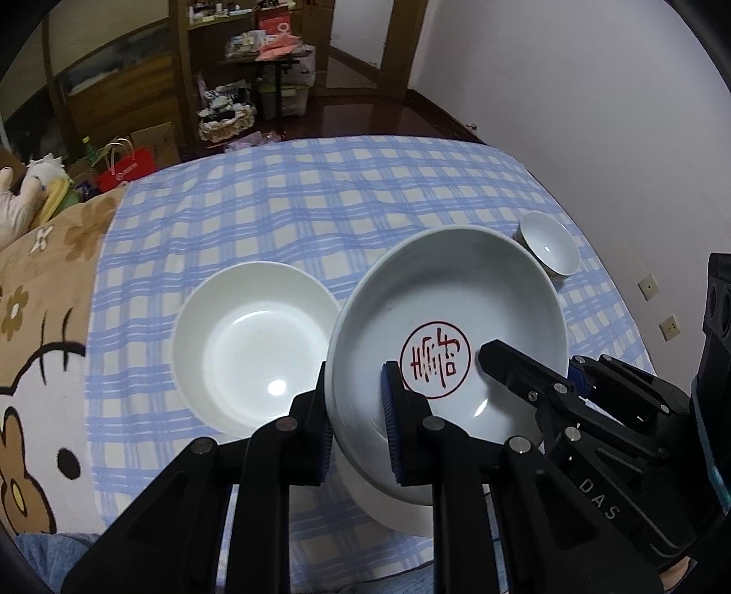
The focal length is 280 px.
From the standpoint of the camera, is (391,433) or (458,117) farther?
(458,117)

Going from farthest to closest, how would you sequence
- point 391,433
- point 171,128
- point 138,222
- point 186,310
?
point 171,128, point 138,222, point 186,310, point 391,433

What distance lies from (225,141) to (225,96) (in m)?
0.26

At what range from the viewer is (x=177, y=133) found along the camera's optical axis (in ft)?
3.20

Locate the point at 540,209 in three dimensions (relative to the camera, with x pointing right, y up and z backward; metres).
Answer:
(0.355, 0.177, -0.460)

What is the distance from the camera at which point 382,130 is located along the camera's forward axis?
58.01 inches

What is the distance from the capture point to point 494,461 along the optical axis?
6.5cm

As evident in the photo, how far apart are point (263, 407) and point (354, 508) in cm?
12.6

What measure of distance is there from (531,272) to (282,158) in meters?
0.42

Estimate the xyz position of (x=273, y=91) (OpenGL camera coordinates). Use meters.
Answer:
(-0.467, 1.090, -1.140)

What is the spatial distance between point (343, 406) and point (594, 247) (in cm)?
137.8

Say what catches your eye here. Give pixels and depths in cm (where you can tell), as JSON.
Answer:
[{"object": "plain white deep plate", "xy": [256, 347], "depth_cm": 26.1}, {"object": "brown cartoon blanket", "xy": [41, 320]}]

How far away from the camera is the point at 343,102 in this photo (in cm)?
165.8

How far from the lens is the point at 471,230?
11.1 centimetres

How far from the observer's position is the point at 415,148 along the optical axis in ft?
1.58

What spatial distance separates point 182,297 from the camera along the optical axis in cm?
27.5

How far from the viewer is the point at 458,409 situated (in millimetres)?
137

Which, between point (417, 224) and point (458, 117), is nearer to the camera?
point (417, 224)
